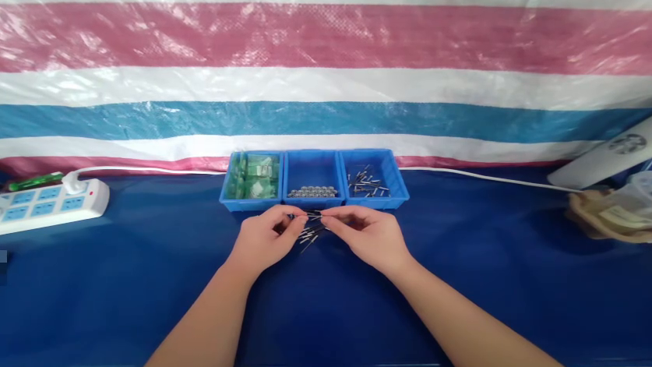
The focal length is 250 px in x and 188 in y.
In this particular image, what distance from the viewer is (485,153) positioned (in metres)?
0.494

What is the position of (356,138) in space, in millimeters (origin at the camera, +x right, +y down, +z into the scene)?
(50, -103, 455)

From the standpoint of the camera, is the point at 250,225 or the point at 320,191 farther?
the point at 320,191

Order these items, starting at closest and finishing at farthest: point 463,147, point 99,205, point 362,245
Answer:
point 362,245
point 99,205
point 463,147

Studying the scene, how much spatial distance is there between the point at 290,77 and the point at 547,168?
1.716ft

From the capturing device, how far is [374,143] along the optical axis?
0.472 meters

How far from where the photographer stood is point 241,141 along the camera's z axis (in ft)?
1.425

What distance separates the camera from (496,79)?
14.72 inches

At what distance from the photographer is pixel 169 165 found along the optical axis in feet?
1.454

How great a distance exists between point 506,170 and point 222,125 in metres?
0.548

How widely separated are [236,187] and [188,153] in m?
0.130

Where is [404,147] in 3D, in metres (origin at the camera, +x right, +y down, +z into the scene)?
(0.143, -0.086, 0.492)

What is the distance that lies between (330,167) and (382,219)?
208 millimetres

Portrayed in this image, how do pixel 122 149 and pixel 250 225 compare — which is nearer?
pixel 250 225

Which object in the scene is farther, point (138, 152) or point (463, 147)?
point (463, 147)

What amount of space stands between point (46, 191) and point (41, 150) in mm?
104

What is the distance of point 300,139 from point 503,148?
0.357 m

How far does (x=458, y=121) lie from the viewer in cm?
43.4

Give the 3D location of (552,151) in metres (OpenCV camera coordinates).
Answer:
(0.397, -0.072, 0.500)

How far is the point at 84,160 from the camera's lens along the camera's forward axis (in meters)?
0.433

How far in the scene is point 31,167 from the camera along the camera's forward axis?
1.401 feet

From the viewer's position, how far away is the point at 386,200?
16.05 inches

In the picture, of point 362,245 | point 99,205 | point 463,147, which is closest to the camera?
point 362,245
